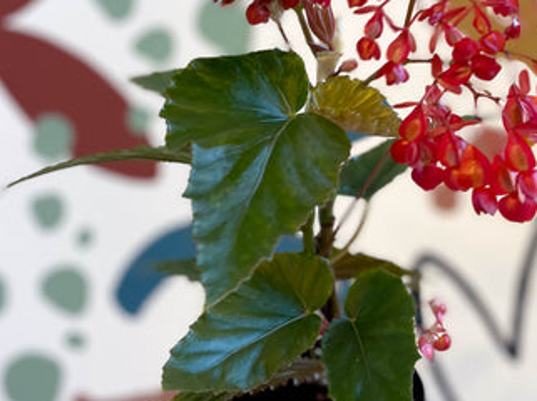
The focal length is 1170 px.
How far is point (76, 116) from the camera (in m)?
1.001
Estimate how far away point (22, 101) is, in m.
1.001
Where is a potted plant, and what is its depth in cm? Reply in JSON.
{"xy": [342, 159], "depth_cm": 56.5}
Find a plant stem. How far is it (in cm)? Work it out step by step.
Location: (327, 253)
Opposite edges: (325, 204), (332, 319)
Size in pixels = √((332 − 325)² + (319 − 204)²) = 115 px
Actual size ≈ 6.9 cm
Depth = focal length × actual size / size in pixels = 1170 × 6.9 / 115 = 70.2 cm
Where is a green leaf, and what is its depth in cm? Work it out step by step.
Location: (250, 157)
Opposite edges: (233, 288), (253, 54)
Size in pixels = √((253 − 233)² + (288 − 54)²) = 235 px
Actual size ≈ 11.3 cm
Depth = focal length × actual size / size in pixels = 1170 × 11.3 / 235 = 56.3 cm
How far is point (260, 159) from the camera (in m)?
0.564
